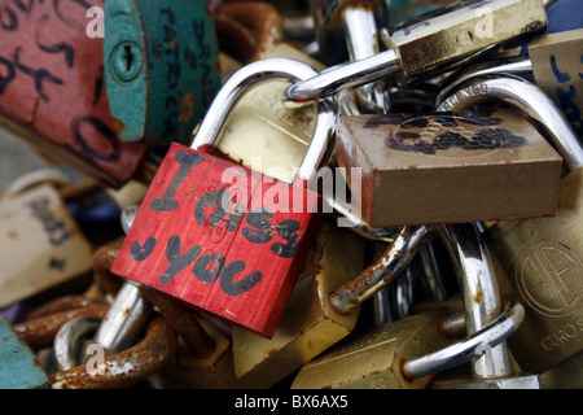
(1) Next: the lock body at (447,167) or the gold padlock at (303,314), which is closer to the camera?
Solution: The lock body
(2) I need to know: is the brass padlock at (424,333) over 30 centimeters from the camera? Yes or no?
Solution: No
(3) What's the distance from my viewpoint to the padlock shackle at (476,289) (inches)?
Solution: 9.0 inches
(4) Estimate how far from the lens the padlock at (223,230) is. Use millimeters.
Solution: 235 millimeters
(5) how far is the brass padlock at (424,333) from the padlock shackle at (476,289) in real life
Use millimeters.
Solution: 21 millimeters
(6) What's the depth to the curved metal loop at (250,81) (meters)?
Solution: 0.256 meters
